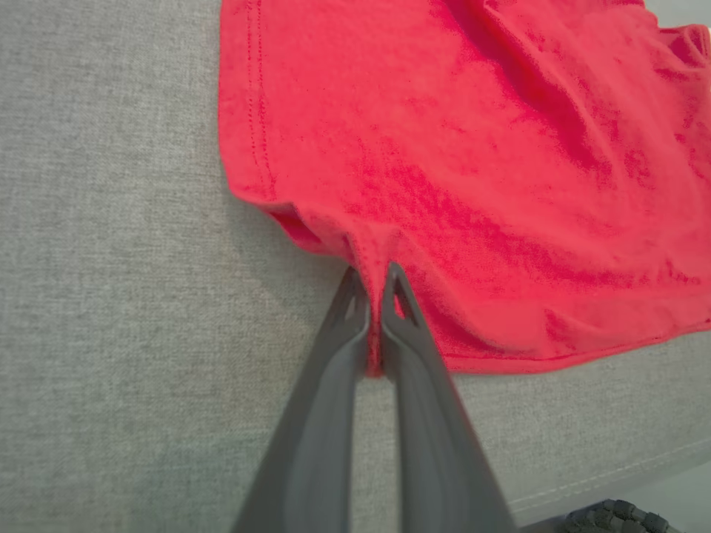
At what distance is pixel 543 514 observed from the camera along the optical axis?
14.9 centimetres

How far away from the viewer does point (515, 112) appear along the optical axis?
0.201 meters

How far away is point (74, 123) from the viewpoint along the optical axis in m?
0.123

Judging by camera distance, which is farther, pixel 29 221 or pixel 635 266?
pixel 635 266

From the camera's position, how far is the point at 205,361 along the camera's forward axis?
0.392ft

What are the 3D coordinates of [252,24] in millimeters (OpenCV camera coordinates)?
(-46, -108, 157)

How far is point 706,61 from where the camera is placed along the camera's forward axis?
0.806 ft

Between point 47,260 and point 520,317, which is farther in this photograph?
point 520,317

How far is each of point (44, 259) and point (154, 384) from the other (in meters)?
0.052

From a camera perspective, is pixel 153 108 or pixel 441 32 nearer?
pixel 153 108

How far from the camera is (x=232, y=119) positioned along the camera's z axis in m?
0.141

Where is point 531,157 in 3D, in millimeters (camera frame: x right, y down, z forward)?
(96, -60, 195)

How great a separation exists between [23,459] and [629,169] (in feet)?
0.997

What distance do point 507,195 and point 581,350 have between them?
0.270ft

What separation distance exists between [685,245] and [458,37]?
0.185m

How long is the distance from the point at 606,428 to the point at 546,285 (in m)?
0.070

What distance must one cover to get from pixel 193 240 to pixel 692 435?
10.09 inches

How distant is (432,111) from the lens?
0.598ft

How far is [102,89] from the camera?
12.9 centimetres

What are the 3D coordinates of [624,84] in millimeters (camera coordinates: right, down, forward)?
(179, -121, 230)

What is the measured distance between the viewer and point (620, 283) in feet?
0.620
